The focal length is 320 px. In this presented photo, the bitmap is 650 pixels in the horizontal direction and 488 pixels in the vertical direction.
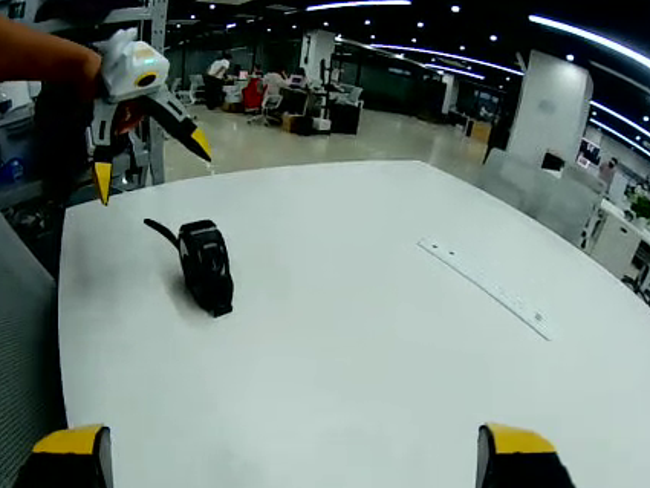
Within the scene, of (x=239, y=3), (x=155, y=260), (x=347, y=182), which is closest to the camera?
(x=155, y=260)

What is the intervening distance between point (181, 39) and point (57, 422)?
6.937 m

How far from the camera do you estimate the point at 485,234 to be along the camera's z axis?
689 mm

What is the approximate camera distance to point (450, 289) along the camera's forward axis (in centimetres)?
46.6

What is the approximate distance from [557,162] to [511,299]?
495.0cm

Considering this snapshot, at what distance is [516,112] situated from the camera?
14.861ft

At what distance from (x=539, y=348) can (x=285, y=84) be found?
509.6 centimetres

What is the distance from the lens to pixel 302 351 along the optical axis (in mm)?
323

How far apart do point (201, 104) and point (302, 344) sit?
6426 mm

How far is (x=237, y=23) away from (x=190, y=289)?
6.749m

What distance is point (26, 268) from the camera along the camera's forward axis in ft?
0.943

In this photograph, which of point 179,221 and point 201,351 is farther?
point 179,221

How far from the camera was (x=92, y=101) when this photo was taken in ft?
0.937

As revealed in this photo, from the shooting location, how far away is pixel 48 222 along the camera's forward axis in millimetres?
1087

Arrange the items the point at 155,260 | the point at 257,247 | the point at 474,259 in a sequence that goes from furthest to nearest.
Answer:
the point at 474,259 > the point at 257,247 > the point at 155,260

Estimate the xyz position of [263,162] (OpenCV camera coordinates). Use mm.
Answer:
(-610, -837, 3190)

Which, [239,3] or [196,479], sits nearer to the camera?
[196,479]

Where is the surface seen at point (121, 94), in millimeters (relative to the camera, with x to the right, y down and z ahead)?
(-222, -177, 283)

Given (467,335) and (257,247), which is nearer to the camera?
(467,335)

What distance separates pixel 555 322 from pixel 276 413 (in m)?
0.481

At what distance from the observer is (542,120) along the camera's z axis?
4.122 metres

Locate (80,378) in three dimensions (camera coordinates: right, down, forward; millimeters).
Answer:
(-240, 127, 229)

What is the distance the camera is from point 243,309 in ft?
1.185
